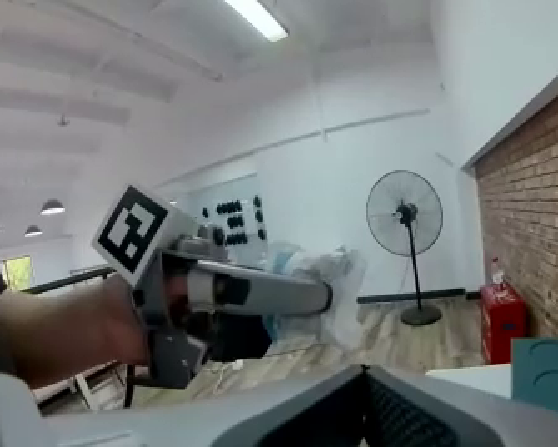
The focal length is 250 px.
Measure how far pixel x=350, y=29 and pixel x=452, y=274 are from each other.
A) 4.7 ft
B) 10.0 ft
B
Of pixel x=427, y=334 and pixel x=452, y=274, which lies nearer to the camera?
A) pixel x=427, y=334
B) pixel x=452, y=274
A
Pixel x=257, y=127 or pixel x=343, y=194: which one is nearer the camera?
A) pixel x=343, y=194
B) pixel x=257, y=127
A
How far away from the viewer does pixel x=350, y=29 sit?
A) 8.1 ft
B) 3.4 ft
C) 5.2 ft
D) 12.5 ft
A
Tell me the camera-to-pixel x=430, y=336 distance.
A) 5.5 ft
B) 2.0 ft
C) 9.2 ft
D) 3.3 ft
A
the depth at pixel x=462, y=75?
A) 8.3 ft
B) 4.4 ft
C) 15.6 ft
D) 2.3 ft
B
